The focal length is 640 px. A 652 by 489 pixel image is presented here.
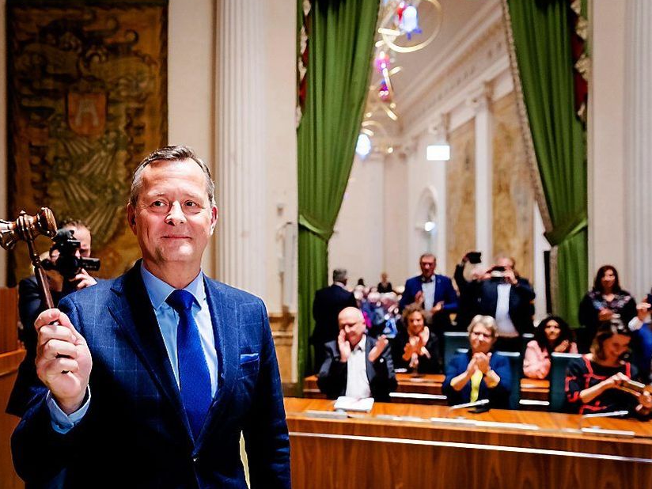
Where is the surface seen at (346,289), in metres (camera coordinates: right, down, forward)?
(0.20, 0.46, 6.51)

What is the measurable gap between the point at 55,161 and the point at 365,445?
498cm

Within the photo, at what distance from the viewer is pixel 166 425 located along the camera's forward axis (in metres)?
1.35

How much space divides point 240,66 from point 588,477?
519 cm

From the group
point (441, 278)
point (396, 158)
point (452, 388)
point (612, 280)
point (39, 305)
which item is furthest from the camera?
point (396, 158)

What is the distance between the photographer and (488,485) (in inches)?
133

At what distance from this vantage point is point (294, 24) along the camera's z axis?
23.3 feet

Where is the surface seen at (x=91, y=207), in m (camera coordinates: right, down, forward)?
(-2.52, -0.40, 6.83)

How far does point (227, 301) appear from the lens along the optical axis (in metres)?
1.59

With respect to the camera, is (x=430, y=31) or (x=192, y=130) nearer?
(x=192, y=130)

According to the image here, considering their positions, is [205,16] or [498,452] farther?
[205,16]

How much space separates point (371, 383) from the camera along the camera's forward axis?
4574 mm

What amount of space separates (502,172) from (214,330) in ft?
35.6

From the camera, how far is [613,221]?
7.03 meters

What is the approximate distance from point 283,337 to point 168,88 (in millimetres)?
2994

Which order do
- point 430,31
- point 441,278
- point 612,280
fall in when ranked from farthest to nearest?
point 430,31 > point 441,278 > point 612,280

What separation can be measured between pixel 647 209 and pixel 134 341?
6.47m

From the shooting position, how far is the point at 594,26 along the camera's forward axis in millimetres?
7131

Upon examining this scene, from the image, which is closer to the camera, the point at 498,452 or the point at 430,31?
the point at 498,452

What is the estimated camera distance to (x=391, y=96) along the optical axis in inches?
517

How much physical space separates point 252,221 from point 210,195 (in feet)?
17.5

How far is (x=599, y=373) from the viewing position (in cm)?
439

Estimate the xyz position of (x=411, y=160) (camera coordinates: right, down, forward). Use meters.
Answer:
(2.58, -2.57, 19.73)
